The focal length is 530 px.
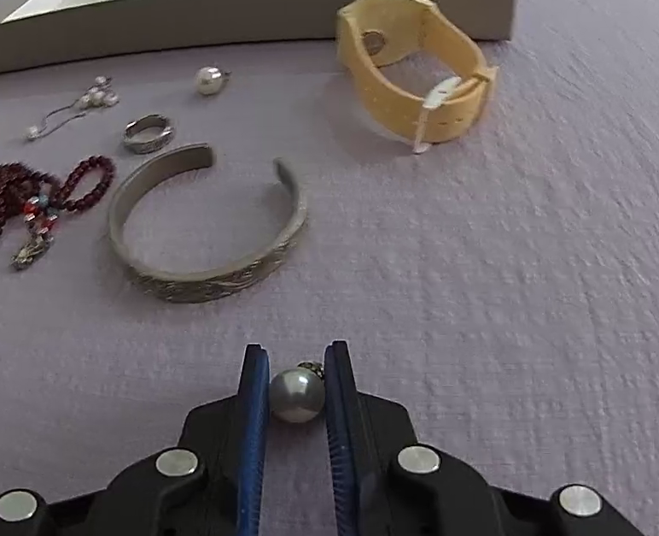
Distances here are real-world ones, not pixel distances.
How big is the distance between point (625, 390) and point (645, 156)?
0.112 m

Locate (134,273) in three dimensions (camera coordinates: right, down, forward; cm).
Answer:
(-6.0, 0.2, 15.5)

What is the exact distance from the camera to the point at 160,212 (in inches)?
6.97

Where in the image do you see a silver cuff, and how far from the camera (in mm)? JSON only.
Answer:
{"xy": [207, 224], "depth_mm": 172}

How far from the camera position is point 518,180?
179 millimetres

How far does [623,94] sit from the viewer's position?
0.217m

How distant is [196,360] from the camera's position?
138mm

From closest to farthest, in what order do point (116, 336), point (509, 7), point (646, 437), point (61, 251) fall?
point (646, 437) < point (116, 336) < point (61, 251) < point (509, 7)

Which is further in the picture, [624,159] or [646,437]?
[624,159]

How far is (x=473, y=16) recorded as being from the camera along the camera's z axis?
0.240 m

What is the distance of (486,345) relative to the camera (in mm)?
137

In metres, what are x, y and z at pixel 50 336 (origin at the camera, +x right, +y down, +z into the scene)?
(-0.084, 0.022, 0.143)

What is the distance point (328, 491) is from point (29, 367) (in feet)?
0.306

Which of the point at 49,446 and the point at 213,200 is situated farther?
the point at 213,200

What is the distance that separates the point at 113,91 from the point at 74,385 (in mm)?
167

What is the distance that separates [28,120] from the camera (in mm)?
228

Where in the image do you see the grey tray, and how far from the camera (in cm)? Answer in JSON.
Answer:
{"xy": [247, 37], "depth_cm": 25.5}

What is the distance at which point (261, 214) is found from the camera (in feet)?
0.568

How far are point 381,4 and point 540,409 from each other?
0.176 meters
